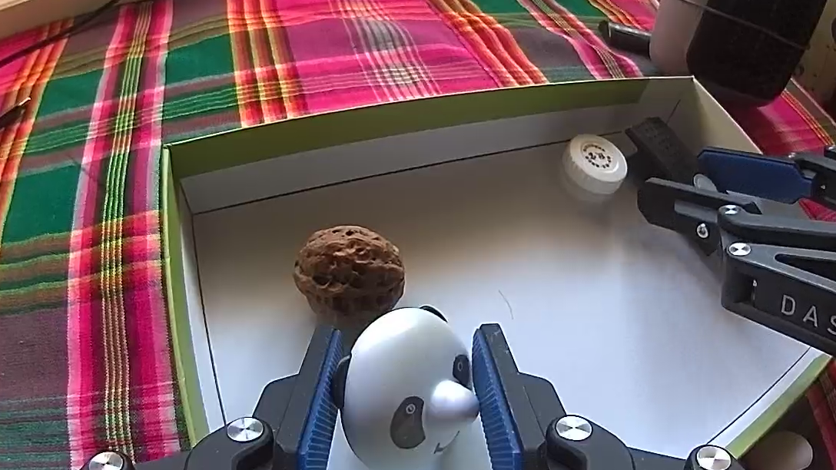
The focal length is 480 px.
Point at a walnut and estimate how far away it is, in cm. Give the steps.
Pixel: (348, 273)
Edges: (296, 286), (401, 263)
Apparent size = √((401 − 296)² + (286 − 263)²) = 107 px
Actual size ≈ 3.0 cm
Distance from the camera = focal length × actual size / apparent size = 480 × 3.0 / 107 = 13.5 cm
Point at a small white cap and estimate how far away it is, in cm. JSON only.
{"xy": [595, 165], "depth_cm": 17.6}
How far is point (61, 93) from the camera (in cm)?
19.5
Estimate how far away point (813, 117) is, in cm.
30.1
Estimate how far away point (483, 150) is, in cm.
19.1
